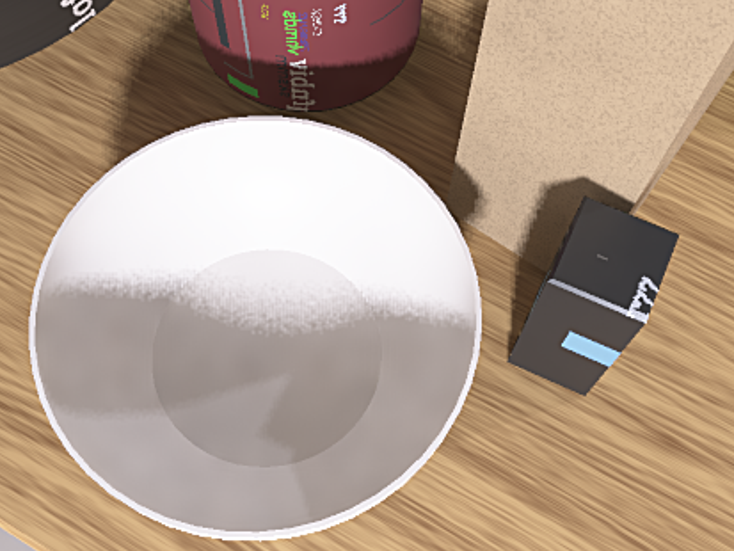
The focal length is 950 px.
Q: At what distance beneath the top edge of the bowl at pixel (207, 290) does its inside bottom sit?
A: Roughly 3 cm.
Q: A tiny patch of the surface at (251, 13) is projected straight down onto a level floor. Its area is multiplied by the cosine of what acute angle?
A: Roughly 90°.
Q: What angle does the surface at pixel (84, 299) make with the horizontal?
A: Roughly 57°.
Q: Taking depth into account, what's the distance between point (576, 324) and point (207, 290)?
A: Roughly 11 cm.
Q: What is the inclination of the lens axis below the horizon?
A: Roughly 66°.
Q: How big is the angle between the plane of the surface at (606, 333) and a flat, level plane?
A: Roughly 90°.
